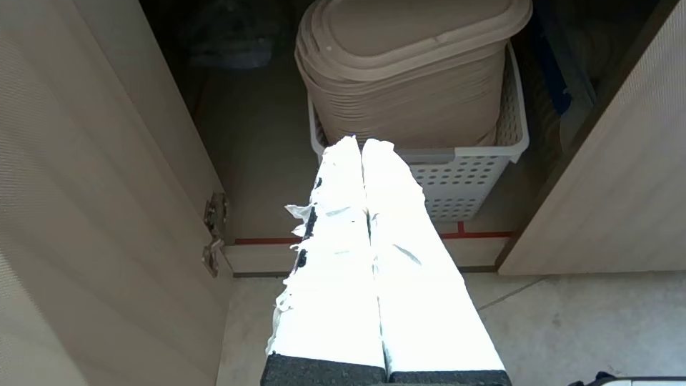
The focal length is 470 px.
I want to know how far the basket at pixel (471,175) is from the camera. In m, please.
0.604 m
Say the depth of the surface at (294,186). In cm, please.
76.2 cm
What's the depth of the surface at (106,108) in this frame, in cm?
35.9 cm
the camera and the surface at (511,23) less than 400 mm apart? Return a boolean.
false
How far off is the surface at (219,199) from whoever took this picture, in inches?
25.2 in
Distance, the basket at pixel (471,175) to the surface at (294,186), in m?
0.291 m
